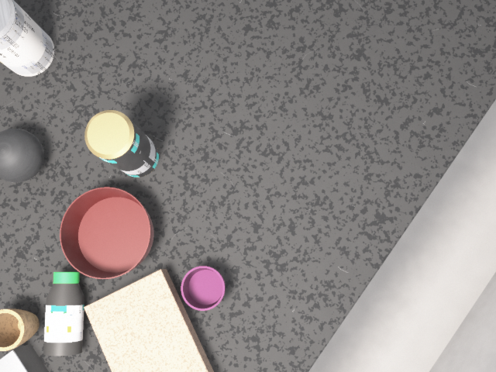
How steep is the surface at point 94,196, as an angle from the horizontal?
approximately 82°

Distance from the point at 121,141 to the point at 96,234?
approximately 0.17m

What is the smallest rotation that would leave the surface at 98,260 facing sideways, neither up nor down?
approximately 90°

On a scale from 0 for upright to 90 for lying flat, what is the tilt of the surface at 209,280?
approximately 90°

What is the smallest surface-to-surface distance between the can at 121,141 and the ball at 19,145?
approximately 0.09m

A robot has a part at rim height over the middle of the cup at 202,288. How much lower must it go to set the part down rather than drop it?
approximately 0.03m

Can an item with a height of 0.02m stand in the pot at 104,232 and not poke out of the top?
yes

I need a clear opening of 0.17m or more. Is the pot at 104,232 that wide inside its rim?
no

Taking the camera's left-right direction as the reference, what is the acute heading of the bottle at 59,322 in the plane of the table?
approximately 90°

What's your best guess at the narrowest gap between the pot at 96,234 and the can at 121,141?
approximately 0.02m

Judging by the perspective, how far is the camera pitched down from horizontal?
approximately 82°

